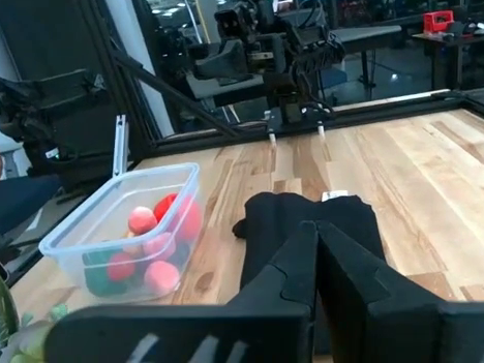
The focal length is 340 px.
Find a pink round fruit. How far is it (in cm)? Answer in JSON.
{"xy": [159, 248], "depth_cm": 31.7}
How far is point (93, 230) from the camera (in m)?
0.390
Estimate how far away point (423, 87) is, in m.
3.552
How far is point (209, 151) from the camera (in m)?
0.763
